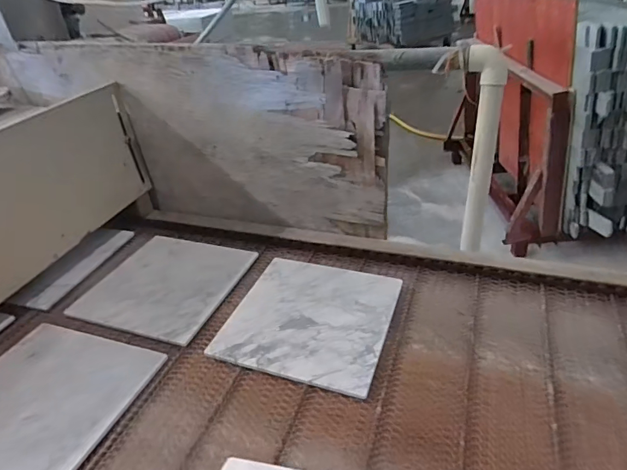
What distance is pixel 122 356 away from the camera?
2.559 ft

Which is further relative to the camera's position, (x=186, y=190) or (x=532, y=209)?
(x=532, y=209)

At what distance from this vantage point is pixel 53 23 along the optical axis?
226.3cm

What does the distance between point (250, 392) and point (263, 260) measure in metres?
0.37

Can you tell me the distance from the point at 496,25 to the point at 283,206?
176.0cm

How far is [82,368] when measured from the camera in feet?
2.47

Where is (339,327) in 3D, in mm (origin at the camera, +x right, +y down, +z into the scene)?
(49, 173, 800)

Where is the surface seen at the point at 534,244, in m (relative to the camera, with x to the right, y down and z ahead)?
(1.056, 0.046, 2.021)

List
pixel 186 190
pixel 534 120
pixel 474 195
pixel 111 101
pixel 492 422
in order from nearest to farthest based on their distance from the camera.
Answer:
pixel 492 422 → pixel 111 101 → pixel 186 190 → pixel 474 195 → pixel 534 120

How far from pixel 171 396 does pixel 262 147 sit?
0.58 metres

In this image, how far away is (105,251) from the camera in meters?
1.07

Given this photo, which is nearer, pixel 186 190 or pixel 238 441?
pixel 238 441

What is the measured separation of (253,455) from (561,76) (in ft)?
5.77

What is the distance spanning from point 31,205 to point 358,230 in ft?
2.35

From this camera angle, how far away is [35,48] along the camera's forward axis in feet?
3.50

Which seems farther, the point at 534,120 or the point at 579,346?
the point at 534,120

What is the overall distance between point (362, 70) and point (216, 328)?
576mm

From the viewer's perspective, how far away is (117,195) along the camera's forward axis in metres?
1.10

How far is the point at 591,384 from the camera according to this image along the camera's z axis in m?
0.69

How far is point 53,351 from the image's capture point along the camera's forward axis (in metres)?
0.79

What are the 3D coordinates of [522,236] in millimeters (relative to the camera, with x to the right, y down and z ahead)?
(979, 7, 1981)

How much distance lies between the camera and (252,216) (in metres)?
1.16

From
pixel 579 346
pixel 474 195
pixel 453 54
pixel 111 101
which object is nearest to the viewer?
pixel 579 346
